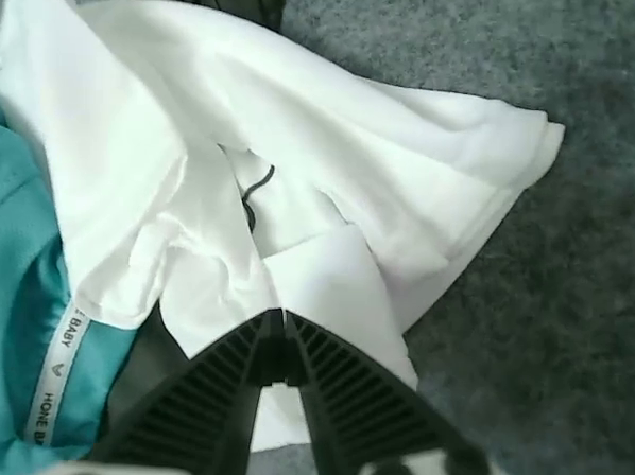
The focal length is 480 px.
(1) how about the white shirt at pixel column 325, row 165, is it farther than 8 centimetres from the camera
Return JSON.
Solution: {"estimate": true}
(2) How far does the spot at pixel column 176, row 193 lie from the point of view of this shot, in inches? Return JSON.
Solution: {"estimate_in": 5.9}
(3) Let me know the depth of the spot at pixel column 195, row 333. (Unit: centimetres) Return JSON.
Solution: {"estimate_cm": 15.1}
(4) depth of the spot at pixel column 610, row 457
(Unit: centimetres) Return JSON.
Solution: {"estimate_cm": 14.1}
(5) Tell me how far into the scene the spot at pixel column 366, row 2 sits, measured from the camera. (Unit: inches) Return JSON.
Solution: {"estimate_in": 8.0}
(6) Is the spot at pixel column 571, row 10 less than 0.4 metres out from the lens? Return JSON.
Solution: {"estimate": true}
